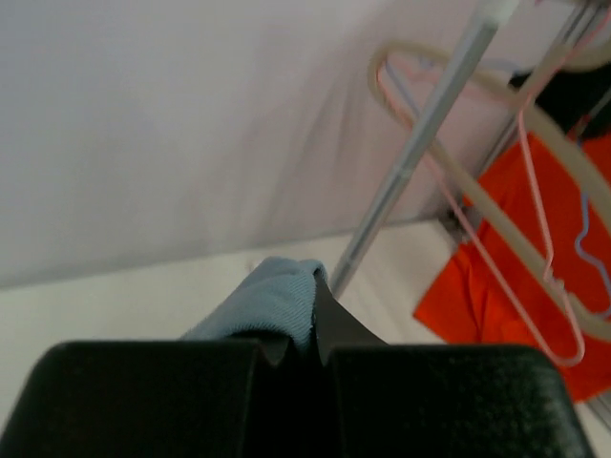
the ribbed blue cloth at <272, 301> z-depth - 101mm
depth of pixel <392, 353> - 34mm
viewer distance to pixel <392, 50> - 532mm
sensor-to-pixel <93, 239> distance - 581mm
pixel <385, 60> vs pixel <196, 274> closest - pixel <385, 60>
pixel <196, 274> / the ribbed blue cloth at <272, 301> distance - 594mm
pixel <76, 92> distance from lens - 423mm
